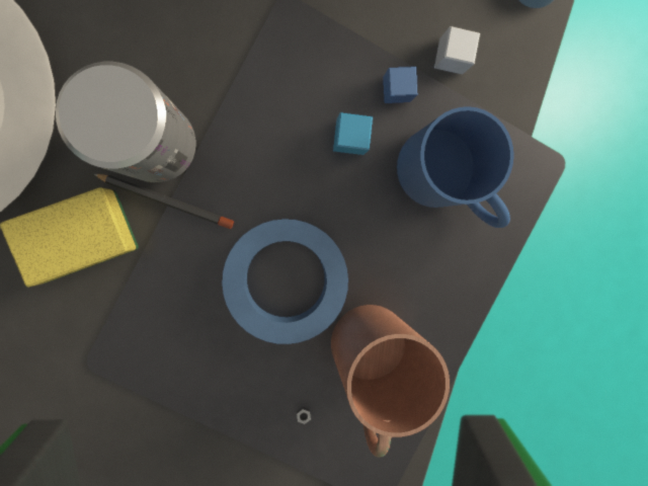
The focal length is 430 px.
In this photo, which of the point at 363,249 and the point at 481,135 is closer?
the point at 481,135

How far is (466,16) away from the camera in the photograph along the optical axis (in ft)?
1.409

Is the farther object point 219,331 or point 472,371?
point 472,371

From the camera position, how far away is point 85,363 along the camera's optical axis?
1.353ft

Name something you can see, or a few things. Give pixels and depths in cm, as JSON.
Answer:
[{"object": "block", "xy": [400, 85], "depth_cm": 39.9}, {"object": "sponge", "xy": [69, 236], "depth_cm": 37.7}, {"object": "nut", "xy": [303, 411], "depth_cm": 42.3}, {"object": "mug", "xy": [388, 375], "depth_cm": 42.9}, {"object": "cube", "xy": [352, 134], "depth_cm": 39.2}, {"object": "can", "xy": [124, 123], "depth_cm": 29.9}]

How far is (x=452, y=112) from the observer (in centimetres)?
35.4

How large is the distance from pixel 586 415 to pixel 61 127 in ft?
5.125

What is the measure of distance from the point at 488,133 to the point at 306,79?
177 mm

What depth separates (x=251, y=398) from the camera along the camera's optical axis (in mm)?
425

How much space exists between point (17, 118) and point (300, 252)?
282 millimetres

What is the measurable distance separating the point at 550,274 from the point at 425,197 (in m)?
1.096

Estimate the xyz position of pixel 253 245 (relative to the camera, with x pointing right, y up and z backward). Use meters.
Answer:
(-0.064, -0.002, -0.395)

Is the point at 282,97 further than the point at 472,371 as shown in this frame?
No

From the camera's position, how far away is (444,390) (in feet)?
1.058

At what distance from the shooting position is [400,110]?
426mm

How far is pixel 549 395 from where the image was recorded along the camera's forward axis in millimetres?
1323

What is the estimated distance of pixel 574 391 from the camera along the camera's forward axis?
132.9cm

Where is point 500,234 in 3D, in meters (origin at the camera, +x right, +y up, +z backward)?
(0.180, 0.009, -0.440)
